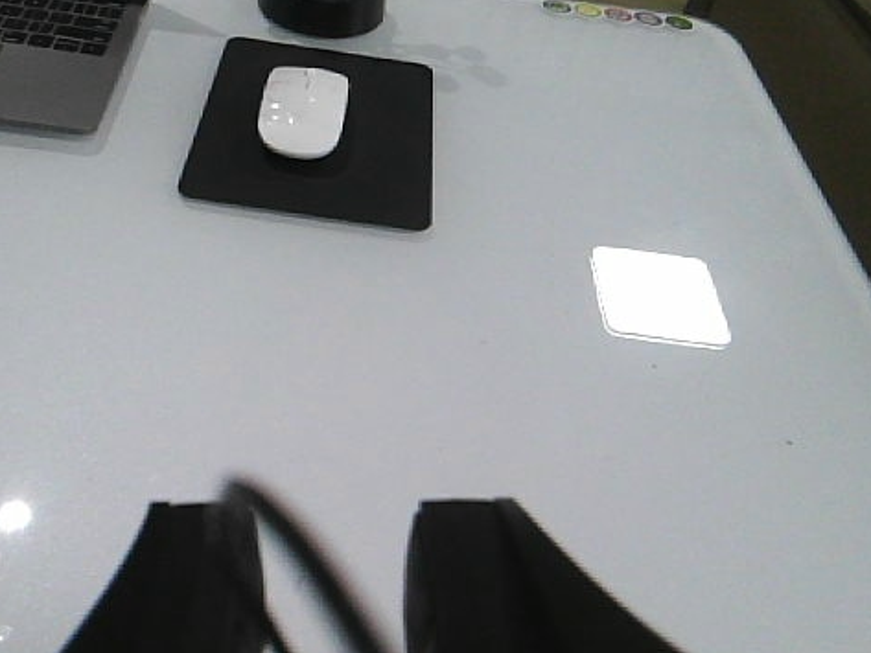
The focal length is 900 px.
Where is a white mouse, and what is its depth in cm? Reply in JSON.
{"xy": [304, 98], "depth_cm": 62.5}
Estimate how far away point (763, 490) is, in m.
0.460
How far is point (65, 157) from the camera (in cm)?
58.9
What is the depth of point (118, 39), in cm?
67.9
